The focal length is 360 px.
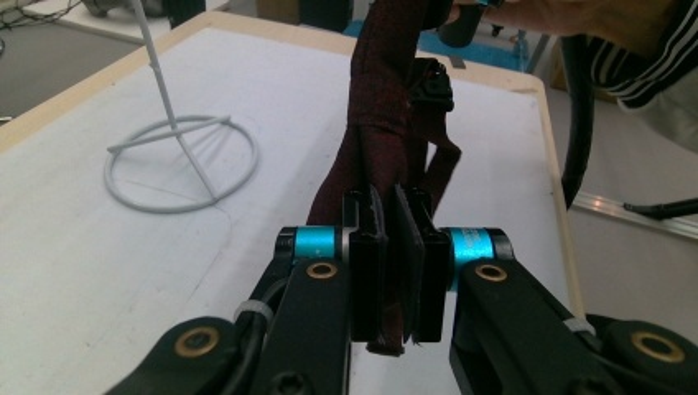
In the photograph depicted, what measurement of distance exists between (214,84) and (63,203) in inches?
8.47

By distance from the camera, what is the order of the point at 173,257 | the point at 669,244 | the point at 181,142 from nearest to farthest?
the point at 173,257
the point at 181,142
the point at 669,244

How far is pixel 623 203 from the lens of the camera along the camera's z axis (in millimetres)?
1335

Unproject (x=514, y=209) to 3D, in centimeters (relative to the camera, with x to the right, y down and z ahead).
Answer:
(15.5, 1.2, 33.4)

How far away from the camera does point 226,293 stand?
0.822 ft

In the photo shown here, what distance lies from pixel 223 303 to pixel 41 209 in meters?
0.180

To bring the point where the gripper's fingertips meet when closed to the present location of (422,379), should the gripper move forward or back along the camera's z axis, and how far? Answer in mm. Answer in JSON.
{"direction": "forward", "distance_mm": 108}

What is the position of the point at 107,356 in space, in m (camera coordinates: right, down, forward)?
(-0.147, 0.097, 0.216)

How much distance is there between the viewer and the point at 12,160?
12.69 inches

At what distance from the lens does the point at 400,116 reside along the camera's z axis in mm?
99

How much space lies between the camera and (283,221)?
0.980ft

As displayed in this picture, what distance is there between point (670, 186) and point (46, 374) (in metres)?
1.912

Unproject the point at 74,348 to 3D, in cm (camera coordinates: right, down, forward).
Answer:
(-16.9, 9.3, 21.8)

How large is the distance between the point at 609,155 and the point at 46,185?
1.872 meters

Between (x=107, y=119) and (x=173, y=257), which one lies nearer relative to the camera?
(x=173, y=257)

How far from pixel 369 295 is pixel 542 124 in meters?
0.446

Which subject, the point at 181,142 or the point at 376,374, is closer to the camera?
the point at 376,374

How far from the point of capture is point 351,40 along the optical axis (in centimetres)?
56.2

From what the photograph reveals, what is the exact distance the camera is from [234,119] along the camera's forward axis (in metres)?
0.392

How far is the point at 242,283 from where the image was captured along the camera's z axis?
257mm

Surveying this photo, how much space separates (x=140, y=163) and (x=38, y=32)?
2.180 meters

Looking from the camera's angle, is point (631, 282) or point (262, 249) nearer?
point (262, 249)

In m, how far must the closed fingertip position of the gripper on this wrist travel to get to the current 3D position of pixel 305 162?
0.249

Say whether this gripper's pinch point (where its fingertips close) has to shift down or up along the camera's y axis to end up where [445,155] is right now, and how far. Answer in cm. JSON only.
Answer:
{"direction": "up", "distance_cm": 2.9}

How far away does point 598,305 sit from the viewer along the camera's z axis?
102.6cm

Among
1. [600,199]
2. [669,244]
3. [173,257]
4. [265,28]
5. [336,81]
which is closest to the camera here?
[173,257]

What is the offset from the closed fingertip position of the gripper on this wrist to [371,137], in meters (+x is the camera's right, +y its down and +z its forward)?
(-0.004, -0.024, -0.016)
